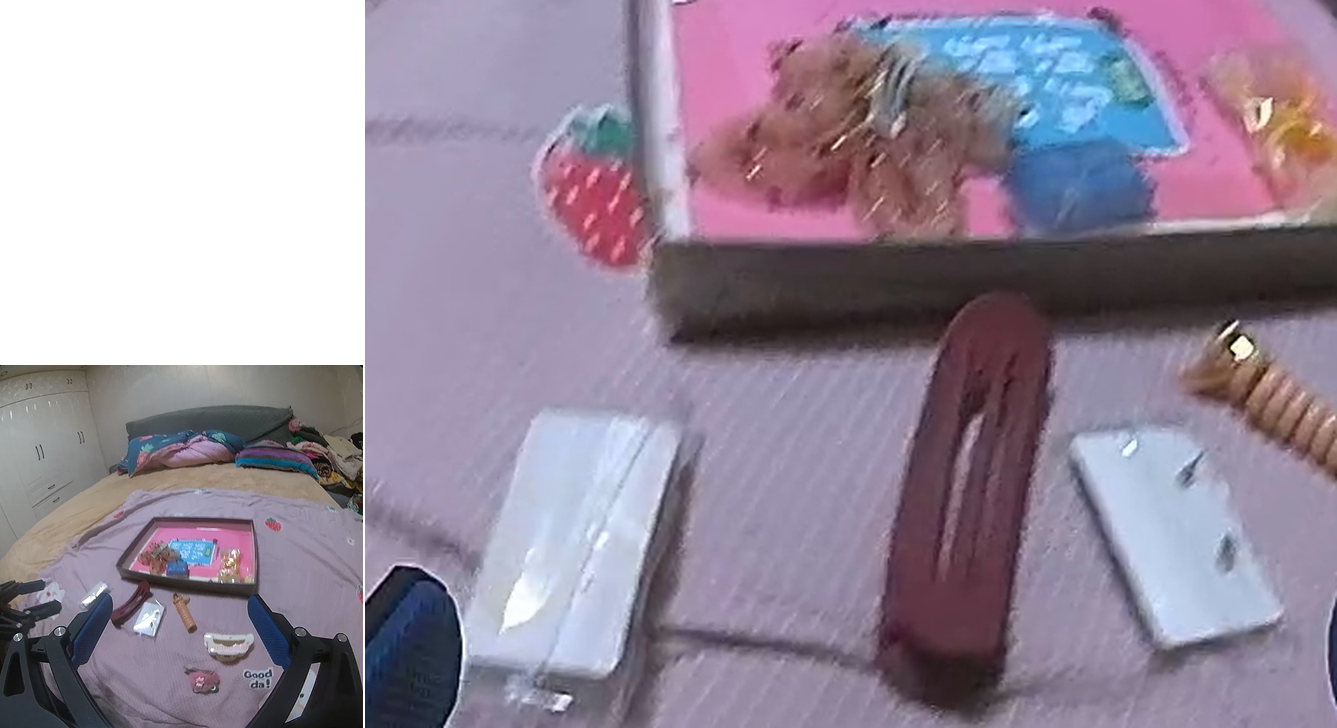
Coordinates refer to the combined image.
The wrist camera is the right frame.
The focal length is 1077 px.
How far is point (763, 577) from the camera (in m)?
0.25
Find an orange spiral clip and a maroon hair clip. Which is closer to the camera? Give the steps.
Orange spiral clip: pixel (1310, 422), depth: about 29.7 cm
Maroon hair clip: pixel (970, 500), depth: about 26.6 cm
Compare the depths: 26.6 < 29.7
Answer: maroon hair clip
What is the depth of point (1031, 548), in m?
0.27
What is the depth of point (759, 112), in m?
0.34
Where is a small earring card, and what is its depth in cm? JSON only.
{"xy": [1179, 530], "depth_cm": 26.7}
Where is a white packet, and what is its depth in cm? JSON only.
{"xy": [578, 538], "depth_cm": 23.5}
